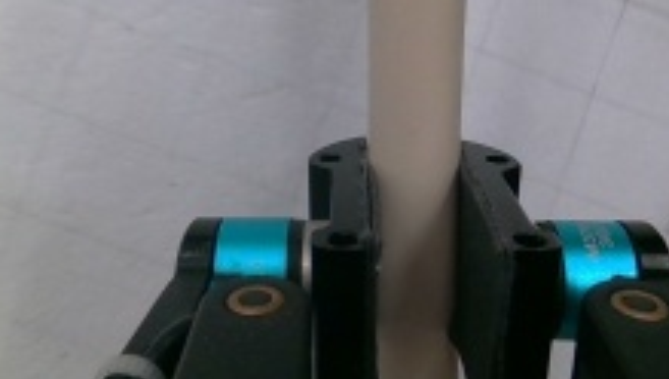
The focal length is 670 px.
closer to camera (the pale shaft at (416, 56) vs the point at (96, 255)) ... pale shaft at (416, 56)
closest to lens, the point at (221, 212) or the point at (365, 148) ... point at (365, 148)
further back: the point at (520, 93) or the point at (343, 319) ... point at (520, 93)
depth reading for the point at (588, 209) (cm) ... 12.9
